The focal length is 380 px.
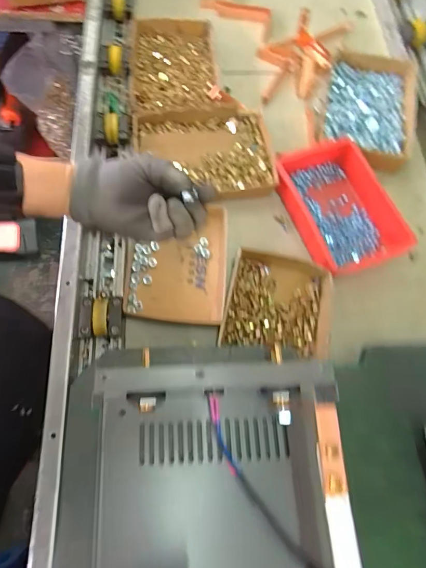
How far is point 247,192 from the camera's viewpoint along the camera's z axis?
581 millimetres

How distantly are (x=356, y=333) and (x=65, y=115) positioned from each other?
79.6 cm

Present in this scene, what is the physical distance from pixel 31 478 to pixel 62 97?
1.073m

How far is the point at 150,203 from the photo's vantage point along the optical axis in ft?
1.143

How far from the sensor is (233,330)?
21.06 inches

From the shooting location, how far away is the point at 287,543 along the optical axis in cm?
39.8

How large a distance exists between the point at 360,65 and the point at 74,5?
0.534 meters

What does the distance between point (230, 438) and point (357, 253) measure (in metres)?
0.342

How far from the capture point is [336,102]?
25.41 inches

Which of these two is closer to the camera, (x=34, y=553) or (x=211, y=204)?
(x=34, y=553)

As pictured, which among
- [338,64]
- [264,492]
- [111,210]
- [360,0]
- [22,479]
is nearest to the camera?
[111,210]

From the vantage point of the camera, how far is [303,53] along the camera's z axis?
700 millimetres

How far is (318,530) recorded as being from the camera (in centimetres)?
39.2

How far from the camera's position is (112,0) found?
653 mm

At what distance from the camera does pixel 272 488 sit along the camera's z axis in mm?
409

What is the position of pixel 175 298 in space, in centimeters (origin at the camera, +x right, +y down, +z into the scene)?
(-5.5, 1.9, 55.3)

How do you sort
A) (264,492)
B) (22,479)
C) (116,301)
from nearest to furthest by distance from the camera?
(264,492)
(116,301)
(22,479)

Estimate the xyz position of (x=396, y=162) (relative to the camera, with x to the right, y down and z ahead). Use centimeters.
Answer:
(29.4, -19.9, 62.4)

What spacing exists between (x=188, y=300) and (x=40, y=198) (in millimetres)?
268

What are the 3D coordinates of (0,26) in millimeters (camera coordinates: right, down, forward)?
(-386, -467, 623)

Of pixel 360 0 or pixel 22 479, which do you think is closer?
pixel 360 0

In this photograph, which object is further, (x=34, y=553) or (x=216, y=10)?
(x=216, y=10)

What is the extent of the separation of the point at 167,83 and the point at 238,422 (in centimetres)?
55.4
